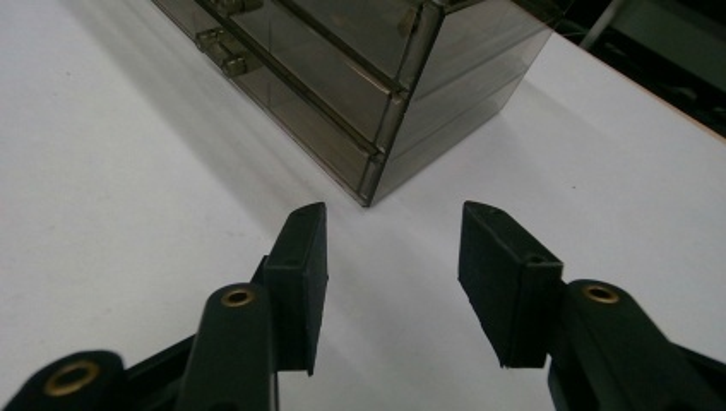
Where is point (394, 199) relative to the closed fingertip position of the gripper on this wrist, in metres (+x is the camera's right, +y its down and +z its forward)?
(0.008, -0.012, 0.081)

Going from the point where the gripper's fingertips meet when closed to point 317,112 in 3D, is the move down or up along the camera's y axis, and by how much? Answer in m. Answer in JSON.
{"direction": "up", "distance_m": 0.052}

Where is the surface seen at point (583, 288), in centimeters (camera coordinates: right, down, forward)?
(4.0, 1.5, 6.7)

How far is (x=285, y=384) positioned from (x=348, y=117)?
10.9 centimetres

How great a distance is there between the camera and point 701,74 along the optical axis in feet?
4.154

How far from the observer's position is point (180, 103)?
0.660 ft

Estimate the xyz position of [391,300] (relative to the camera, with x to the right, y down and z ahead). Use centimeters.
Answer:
(1.3, 4.1, 16.2)

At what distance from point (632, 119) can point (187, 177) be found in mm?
311

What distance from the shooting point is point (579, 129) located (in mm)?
259

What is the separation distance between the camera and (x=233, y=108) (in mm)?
207

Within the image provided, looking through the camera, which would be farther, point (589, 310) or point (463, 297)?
point (463, 297)

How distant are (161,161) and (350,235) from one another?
0.098 m

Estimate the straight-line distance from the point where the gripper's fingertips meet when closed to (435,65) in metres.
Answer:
0.059

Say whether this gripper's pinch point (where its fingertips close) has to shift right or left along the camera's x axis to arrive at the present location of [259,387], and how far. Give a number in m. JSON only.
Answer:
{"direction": "left", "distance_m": 0.022}

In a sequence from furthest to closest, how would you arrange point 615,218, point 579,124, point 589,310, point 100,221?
point 579,124, point 615,218, point 100,221, point 589,310

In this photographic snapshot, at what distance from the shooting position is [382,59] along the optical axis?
130mm

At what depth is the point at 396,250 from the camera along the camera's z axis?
176 mm

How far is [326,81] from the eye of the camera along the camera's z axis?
0.158 meters

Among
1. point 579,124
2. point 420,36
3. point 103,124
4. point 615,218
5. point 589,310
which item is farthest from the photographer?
point 579,124

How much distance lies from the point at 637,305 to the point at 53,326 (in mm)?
174

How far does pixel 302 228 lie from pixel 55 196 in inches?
5.44

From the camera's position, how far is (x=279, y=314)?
7.2 cm

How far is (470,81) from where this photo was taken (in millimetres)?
161

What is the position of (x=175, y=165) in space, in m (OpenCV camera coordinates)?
(-0.090, -0.020, 0.179)

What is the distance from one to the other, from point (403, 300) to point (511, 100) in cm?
17.6

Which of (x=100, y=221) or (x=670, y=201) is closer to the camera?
(x=100, y=221)

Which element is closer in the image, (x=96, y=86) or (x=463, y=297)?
(x=463, y=297)
